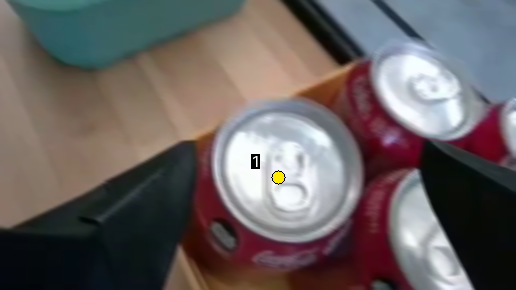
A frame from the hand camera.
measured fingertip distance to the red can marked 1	1.8 cm
